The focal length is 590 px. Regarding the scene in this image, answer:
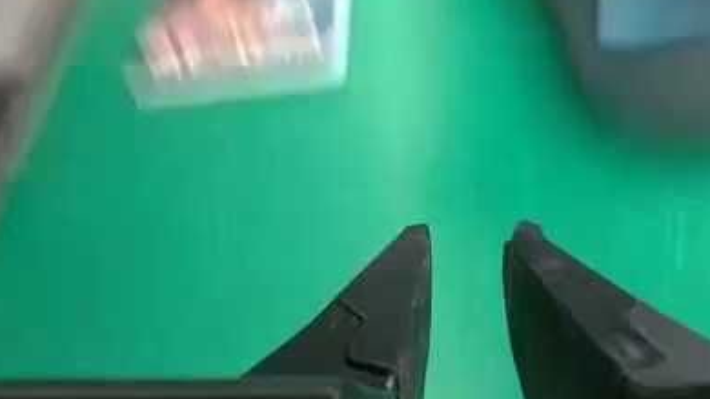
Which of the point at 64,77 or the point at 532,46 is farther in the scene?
the point at 64,77

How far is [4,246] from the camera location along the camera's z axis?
0.36 meters

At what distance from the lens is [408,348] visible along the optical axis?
69 mm

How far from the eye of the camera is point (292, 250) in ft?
1.03

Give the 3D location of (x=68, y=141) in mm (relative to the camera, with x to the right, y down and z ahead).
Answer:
(-183, -38, 399)

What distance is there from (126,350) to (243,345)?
60 millimetres

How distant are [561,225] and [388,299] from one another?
0.23 m

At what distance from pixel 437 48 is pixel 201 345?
8.80 inches

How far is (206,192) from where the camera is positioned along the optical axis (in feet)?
1.15

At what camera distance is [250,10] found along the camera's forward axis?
1.388 feet

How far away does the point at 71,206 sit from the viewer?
1.199 feet

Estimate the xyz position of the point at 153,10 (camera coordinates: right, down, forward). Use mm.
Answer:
(-148, -141, 446)

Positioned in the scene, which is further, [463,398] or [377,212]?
[377,212]

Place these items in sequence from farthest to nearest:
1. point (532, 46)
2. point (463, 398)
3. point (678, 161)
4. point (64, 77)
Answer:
point (64, 77)
point (532, 46)
point (678, 161)
point (463, 398)

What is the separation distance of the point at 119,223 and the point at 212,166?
5.9cm

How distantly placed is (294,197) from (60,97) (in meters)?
0.20

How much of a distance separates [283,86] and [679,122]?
23.9cm

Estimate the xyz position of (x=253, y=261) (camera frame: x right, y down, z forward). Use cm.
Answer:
(-5.1, 3.2, 31.8)

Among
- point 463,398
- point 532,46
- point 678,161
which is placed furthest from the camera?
point 532,46

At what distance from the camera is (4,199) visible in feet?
1.25

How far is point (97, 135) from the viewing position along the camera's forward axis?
39.6 cm

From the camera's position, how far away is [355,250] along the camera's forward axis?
1.012ft

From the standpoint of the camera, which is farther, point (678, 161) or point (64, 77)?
point (64, 77)
